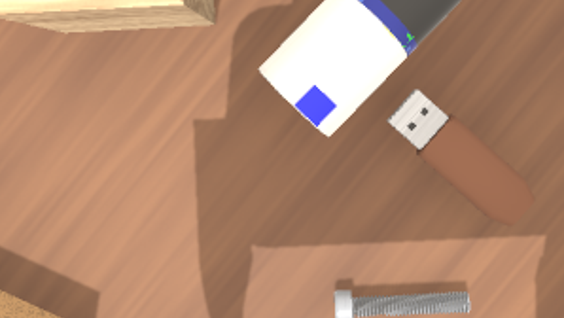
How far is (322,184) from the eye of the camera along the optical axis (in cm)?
17.6

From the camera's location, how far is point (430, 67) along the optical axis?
0.171 metres

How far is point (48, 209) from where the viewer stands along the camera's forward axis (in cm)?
18.2

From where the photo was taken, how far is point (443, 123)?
0.543 feet

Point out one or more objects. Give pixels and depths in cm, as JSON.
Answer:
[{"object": "bolt", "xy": [398, 305], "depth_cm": 17.2}, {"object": "battery", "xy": [362, 33], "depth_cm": 14.5}]

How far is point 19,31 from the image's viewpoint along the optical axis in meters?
0.177

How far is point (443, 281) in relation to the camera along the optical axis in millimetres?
178

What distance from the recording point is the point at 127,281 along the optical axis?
0.600ft
